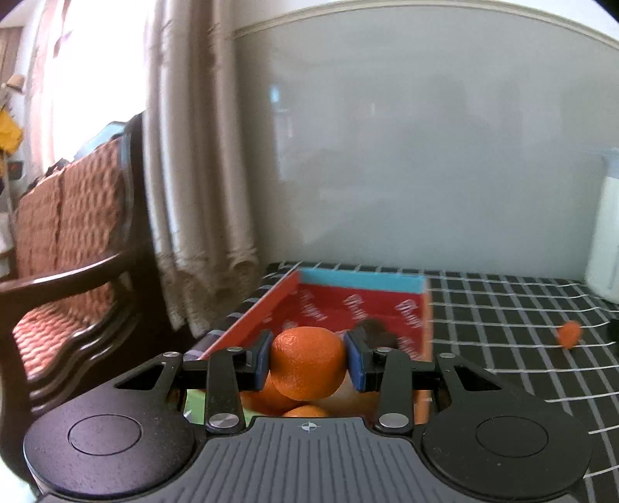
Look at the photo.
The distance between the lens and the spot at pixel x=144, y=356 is 587mm.
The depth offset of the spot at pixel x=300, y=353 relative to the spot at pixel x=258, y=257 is -531mm.
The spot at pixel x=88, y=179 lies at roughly 604mm from the camera.
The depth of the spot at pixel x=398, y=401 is 69mm.
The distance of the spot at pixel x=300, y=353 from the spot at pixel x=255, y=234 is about 540mm.
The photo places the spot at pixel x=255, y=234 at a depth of 632mm.
